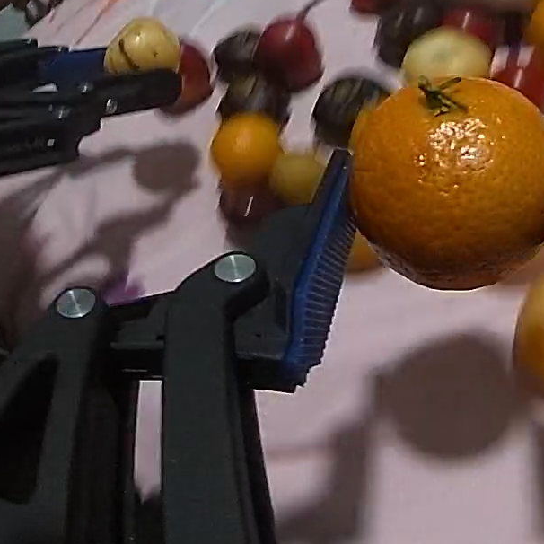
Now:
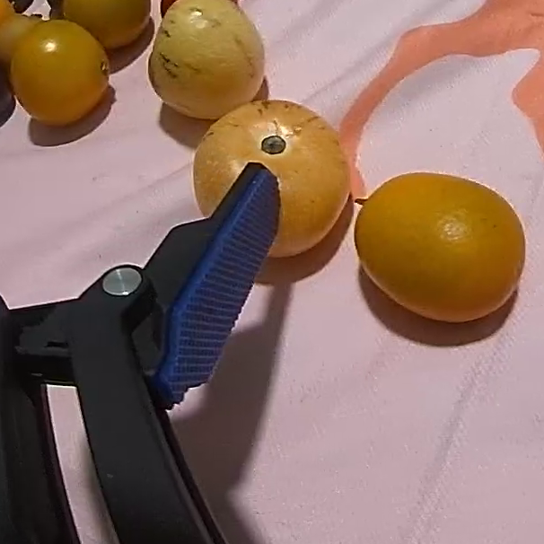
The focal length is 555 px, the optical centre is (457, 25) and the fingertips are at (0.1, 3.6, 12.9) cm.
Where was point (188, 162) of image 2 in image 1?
[512, 321]
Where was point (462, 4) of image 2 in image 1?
out of view
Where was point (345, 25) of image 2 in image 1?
out of view
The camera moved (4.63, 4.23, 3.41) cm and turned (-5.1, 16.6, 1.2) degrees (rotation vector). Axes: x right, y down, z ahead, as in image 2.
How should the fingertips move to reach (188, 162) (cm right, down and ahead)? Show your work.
Same point in image 1: (512, 321)
Lens distortion: too large to triangulate
Depth ≈ 15.6 cm
Right of the camera ≈ -8.5 cm
Down from the camera ≈ 4.3 cm
Offset = (right, down, depth) − fingertips = (-8.5, 4.3, 15.6) − (0.1, 3.6, 12.9) = (-8.6, 0.7, 2.7) cm
Between the fingers? no
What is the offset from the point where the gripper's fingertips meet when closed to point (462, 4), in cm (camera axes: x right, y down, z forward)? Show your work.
Same point in image 1: out of view, so can't triangulate
Depth ≈ 20.6 cm
Right of the camera = (x − centre x) × depth ÷ focal length = (462 − 457) × 20.6 ÷ 555 = 0.2 cm
Down from the camera = (y − centre y) × depth ÷ focal length = (4 − 25) × 20.6 ÷ 555 = -0.8 cm
Offset = (right, down, depth) − fingertips = (0.2, -0.8, 20.6) − (0.1, 3.6, 12.9) = (0.1, -4.4, 7.7) cm
Between the fingers? no
